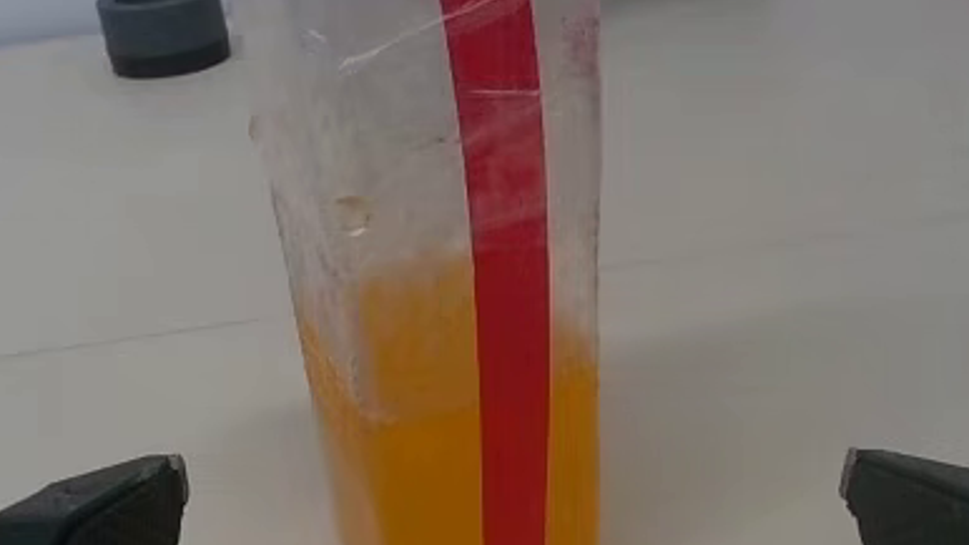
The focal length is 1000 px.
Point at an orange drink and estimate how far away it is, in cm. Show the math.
Pixel: (445, 475)
Endpoints: (278, 226), (599, 223)
Span in pixels = sqrt((599 - 278)^2 + (226 - 223)^2) = 321 px
Real span: about 5.1 cm
Depth = focal length * real span / span in pixels = 1000 * 5.1 / 321 = 15.9 cm
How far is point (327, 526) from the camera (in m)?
0.22
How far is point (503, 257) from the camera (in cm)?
14.7
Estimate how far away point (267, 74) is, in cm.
14.5
